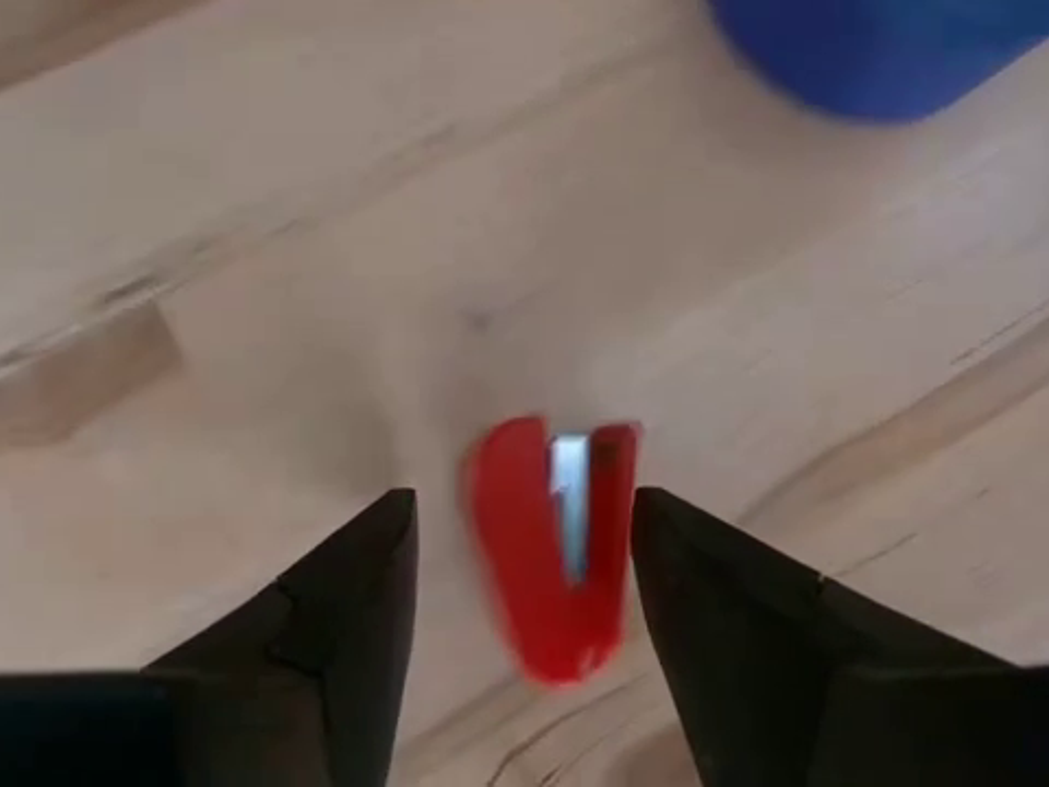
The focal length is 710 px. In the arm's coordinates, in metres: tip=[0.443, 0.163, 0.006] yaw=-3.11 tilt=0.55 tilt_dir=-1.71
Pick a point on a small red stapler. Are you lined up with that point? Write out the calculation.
Small red stapler: at (558, 549)
Going straight down, the gripper lands at: (531, 513)
Gap right in the image ≈ 0.004 m
Gap up in the image ≈ -0.006 m
Image right, in the arm's axes = (cos(yaw), sin(yaw)) = (cos(-3.11), sin(-3.11)) = (-1.000, -0.032)
Image up, in the arm's axes = (-sin(yaw), cos(yaw)) = (0.032, -1.000)
Move = gap right · image right + gap up · image up = 0.004 · (-1.000, -0.032) + (-0.006) · (0.032, -1.000) = (-0.004, 0.006) m
Goal = tip + move = (0.443, 0.163) + (-0.004, 0.006) = (0.439, 0.169) m
Length of the move = √((-0.004)² + 0.006²) = 0.007 m
Lined up (within 0.02 m)? 0.007 < 0.02, so yes
